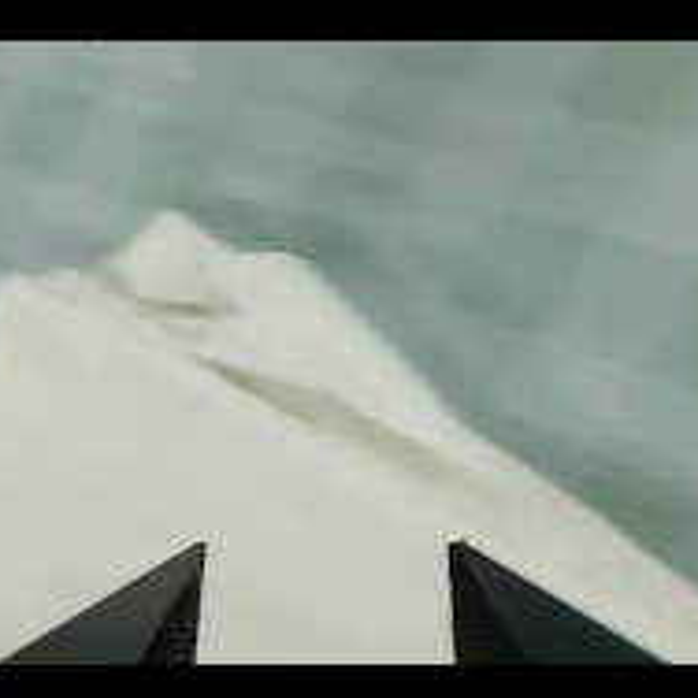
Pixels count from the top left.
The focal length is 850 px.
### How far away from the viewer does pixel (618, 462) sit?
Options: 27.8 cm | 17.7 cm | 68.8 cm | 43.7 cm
27.8 cm

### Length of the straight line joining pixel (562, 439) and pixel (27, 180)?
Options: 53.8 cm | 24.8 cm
24.8 cm

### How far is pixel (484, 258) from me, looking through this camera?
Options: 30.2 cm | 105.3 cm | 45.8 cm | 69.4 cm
30.2 cm

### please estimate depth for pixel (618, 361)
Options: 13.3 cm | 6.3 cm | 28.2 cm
28.2 cm

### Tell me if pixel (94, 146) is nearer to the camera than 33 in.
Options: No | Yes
Yes

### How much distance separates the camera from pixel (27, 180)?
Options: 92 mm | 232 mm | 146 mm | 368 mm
368 mm

